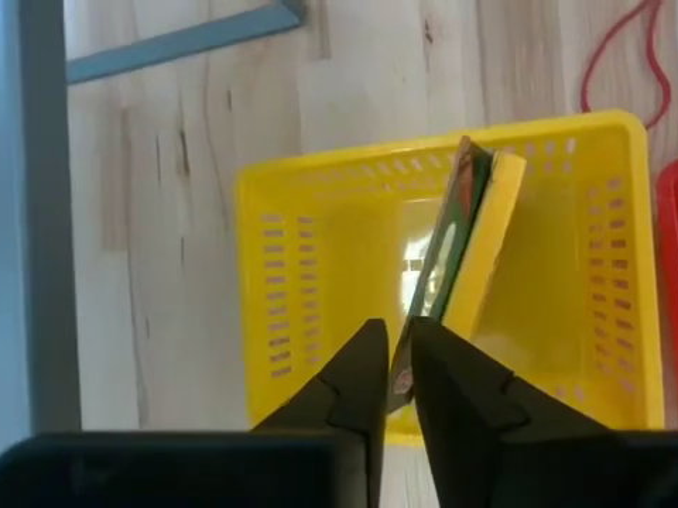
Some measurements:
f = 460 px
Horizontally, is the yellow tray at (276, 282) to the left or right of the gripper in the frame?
left

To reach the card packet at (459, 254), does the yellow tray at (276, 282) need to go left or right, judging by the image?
right

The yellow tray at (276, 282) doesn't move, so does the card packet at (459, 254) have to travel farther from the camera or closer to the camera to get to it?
farther

